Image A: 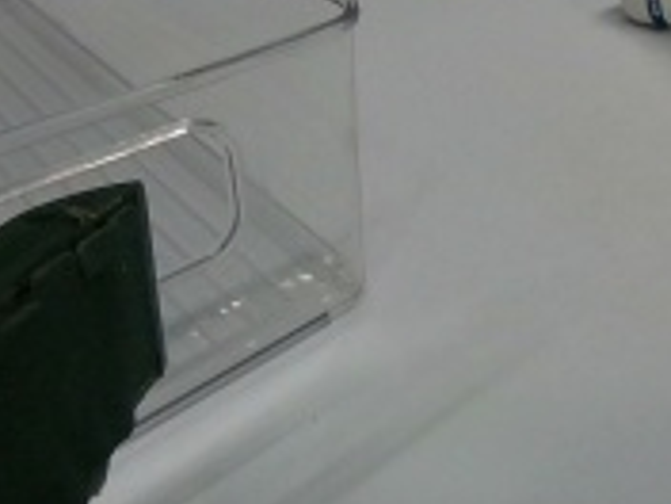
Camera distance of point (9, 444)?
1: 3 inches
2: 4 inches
1
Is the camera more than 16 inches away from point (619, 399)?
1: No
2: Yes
1
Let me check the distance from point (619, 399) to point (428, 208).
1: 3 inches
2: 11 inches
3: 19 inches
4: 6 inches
1
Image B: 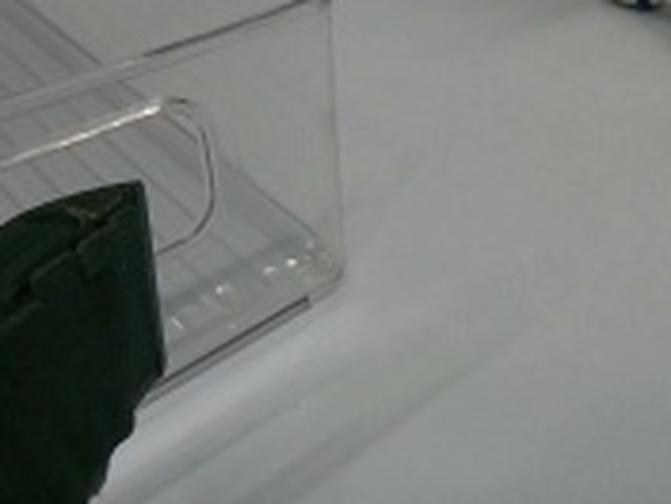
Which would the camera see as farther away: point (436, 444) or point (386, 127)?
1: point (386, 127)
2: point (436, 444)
1
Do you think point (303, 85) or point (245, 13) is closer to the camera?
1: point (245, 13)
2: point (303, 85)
2
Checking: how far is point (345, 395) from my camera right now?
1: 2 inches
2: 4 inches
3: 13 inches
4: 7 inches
4
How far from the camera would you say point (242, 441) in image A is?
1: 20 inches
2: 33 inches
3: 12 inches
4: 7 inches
4
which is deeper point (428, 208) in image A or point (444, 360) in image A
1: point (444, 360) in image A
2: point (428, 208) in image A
2
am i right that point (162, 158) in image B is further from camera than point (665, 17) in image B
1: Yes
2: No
2
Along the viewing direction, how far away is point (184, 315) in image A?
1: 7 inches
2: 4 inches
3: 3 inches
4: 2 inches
1
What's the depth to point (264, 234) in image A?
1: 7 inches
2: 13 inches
1
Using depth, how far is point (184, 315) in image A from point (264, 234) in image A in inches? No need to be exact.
1 inch.
